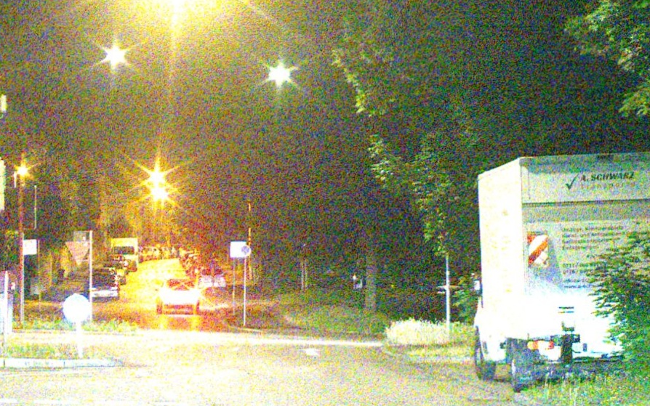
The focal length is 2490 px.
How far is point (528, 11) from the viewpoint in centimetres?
4274

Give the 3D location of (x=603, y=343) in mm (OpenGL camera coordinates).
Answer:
(3709, -1868, -33450)

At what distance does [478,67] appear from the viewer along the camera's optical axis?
138ft

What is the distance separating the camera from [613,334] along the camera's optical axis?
3161 centimetres

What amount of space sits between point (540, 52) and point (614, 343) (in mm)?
12303

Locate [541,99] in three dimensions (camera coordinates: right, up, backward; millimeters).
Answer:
(3661, 1744, -42563)

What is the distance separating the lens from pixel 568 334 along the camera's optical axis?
31474 mm

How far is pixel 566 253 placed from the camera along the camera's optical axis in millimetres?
31239

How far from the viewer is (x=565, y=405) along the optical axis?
28.6m

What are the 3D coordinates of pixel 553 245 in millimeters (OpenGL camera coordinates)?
(2857, -534, -31393)

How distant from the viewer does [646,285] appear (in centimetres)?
2923

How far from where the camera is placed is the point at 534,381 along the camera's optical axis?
109 ft

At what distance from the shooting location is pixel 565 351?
103 ft
